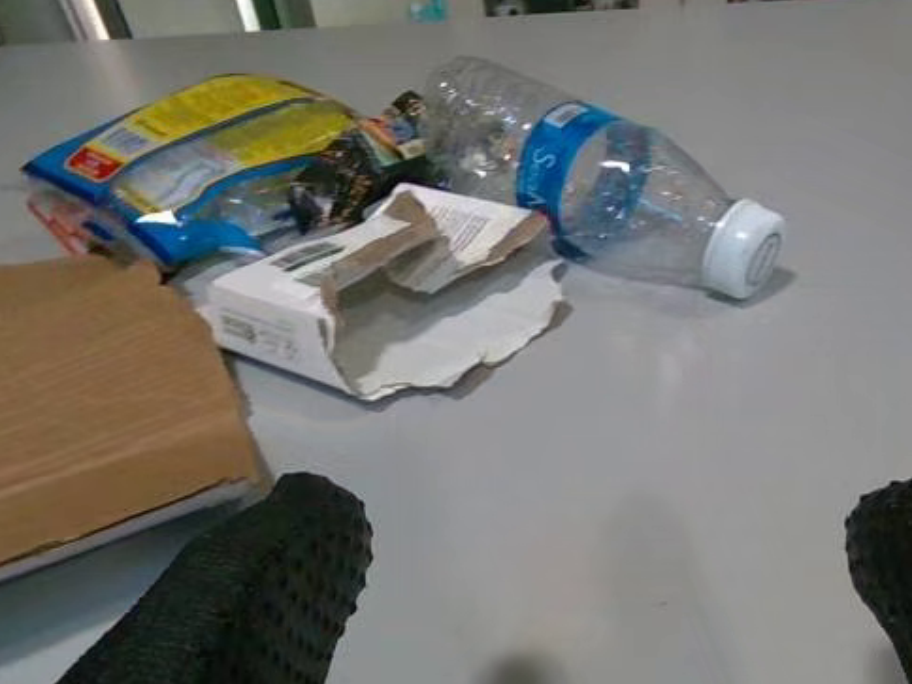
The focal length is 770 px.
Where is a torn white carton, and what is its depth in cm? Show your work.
Pixel: (375, 309)
Edges: (261, 359), (538, 235)
Apparent size = √((538 − 261)² + (359 − 235)²) = 303 px
Actual size ≈ 10.8 cm
Distance = focal length × actual size / apparent size = 770 × 10.8 / 303 = 27.4 cm
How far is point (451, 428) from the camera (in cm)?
22.6
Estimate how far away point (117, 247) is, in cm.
32.0
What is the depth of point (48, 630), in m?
0.180
